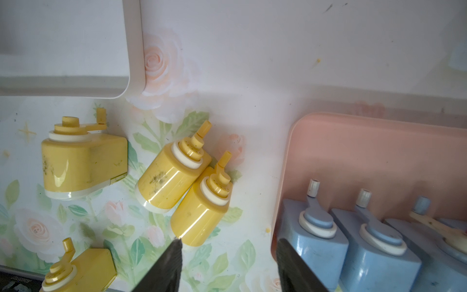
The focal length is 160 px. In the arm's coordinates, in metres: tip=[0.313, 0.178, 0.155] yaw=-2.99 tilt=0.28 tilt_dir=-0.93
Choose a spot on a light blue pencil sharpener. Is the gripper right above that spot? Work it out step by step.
Light blue pencil sharpener: at (381, 266)
Spot straight below the gripper: (243, 167)
Error right in the picture ≈ 0.135 m
Error up in the picture ≈ -0.059 m
Picture right, in the arm's axes = (cos(yaw), sin(yaw)) = (cos(-2.99), sin(-2.99)) = (-0.989, -0.151)
Picture up, in the arm's axes = (-sin(yaw), cos(yaw)) = (0.151, -0.989)
Move = error right * picture right + error up * picture up = 0.135 * (-0.989, -0.151) + (-0.059) * (0.151, -0.989) = (-0.142, 0.038) m
Goal = tip + move = (0.313, 0.178) + (-0.142, 0.038) = (0.171, 0.216) m
Length of the move = sqrt((-0.142)^2 + 0.038^2) = 0.147 m
Lined up (within 0.02 m)? 0.147 >= 0.02, so no
